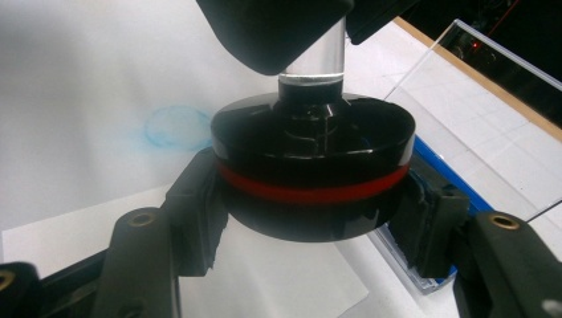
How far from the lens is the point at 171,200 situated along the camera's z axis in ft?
0.23

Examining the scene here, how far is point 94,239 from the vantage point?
0.454 feet

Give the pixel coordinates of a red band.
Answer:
[312, 191]

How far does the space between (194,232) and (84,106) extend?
171mm

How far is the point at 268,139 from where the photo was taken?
3.02 inches

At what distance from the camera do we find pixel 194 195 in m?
0.07

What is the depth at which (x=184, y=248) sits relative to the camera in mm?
73

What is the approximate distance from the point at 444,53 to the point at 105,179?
0.873 ft

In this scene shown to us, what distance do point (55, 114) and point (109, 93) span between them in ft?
0.12

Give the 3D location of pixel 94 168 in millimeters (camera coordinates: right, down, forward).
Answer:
(-106, 5, 163)

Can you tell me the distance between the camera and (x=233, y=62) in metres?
0.27

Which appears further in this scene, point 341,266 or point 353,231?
point 341,266

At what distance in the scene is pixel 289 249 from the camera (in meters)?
0.16

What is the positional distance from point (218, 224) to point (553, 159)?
37.4 cm

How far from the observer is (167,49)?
258 millimetres

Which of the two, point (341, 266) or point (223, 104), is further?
point (223, 104)

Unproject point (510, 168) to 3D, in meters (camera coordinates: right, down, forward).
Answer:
(0.218, 0.009, 0.268)

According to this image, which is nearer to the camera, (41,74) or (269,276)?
(269,276)
